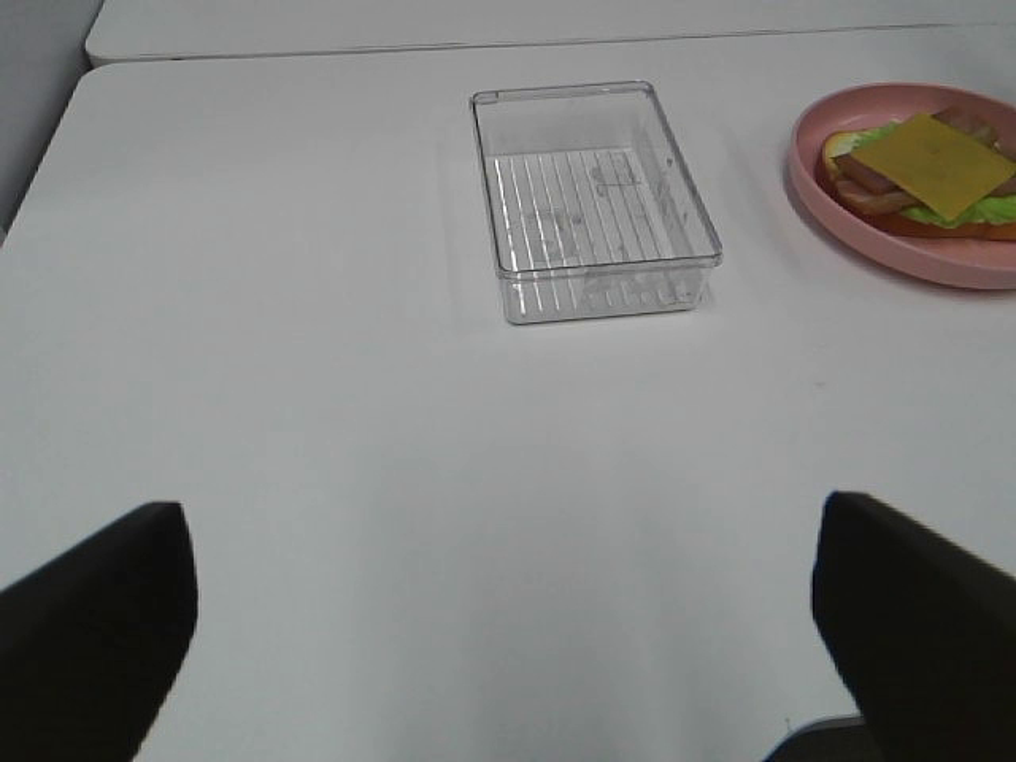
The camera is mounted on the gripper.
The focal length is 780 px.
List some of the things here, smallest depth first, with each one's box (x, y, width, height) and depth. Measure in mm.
- pink plate: [787, 83, 229, 206], 482 mm
- sandwich: [816, 106, 200, 135], 518 mm

